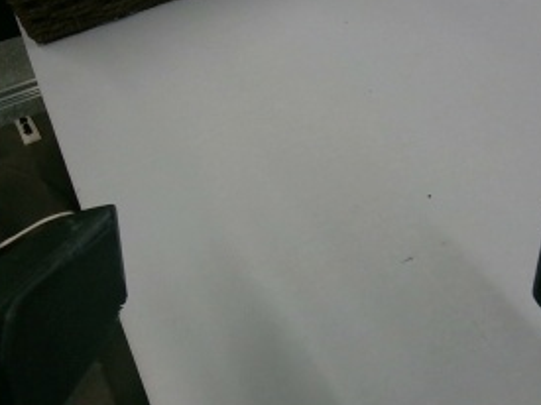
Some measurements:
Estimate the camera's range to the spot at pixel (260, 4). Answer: Roughly 320mm.
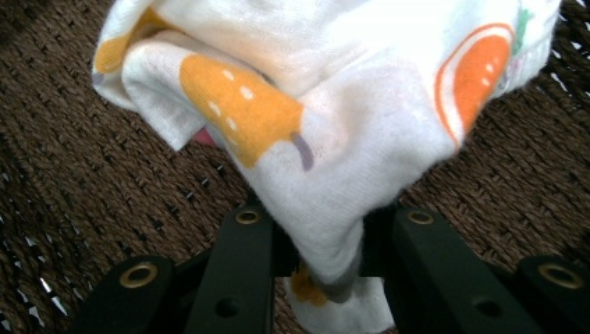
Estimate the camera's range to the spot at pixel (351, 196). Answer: Roughly 62mm.
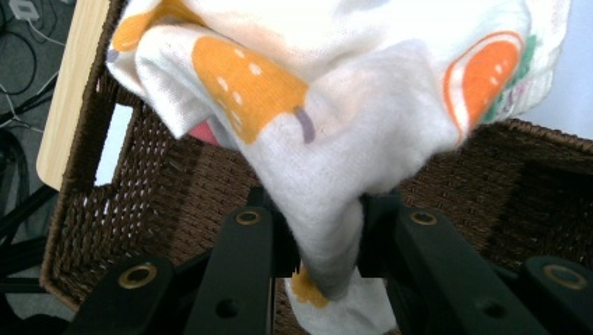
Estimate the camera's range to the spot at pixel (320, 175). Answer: Roughly 61mm.
